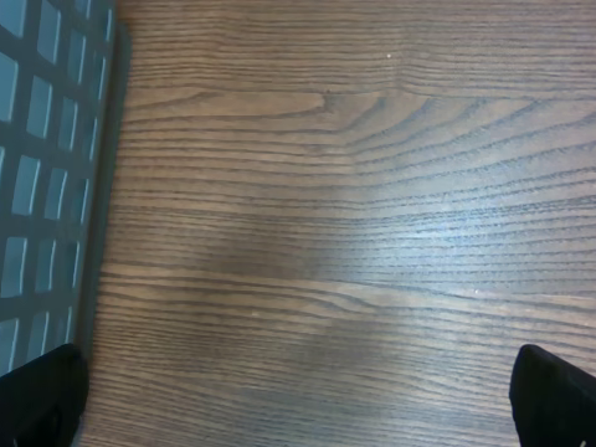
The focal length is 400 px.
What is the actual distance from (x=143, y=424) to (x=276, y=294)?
0.397 ft

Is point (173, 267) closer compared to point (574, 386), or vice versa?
point (574, 386)

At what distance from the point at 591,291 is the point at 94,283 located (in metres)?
0.308

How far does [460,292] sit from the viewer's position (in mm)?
245

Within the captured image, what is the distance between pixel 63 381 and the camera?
3.24 inches

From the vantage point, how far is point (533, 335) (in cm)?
23.8

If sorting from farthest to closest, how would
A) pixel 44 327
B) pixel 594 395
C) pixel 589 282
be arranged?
pixel 589 282 → pixel 44 327 → pixel 594 395

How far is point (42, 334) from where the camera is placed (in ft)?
0.643

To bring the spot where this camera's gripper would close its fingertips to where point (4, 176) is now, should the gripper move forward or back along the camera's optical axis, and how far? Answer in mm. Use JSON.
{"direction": "forward", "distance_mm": 67}

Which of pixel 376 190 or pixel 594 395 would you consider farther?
pixel 376 190

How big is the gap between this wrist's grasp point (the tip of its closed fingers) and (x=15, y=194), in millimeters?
148

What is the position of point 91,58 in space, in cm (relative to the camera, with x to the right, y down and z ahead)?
(-11.4, -9.1, 21.9)

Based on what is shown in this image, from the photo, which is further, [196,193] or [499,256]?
[196,193]

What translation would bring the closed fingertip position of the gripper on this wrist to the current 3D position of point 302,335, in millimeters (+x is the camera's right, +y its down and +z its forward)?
(5, 36, 157)

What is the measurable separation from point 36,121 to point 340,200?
0.168m

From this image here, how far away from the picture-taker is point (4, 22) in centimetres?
15.6

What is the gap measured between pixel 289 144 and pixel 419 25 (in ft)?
0.377

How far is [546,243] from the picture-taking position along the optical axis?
24.2cm

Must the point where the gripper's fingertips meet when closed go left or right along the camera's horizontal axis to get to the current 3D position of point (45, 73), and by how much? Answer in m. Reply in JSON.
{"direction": "left", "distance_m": 0.114}

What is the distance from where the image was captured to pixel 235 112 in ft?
0.892

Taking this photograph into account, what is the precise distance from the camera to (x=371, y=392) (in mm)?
245

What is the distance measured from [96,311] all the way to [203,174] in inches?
4.60

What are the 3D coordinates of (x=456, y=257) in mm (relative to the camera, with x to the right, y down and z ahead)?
(97, 21, 247)

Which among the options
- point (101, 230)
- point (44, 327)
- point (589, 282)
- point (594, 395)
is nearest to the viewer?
point (594, 395)

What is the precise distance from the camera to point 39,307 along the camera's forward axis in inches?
7.57

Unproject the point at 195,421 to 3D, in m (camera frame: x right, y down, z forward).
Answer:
(-0.065, 0.126, 0.255)

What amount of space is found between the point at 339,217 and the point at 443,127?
0.087 m
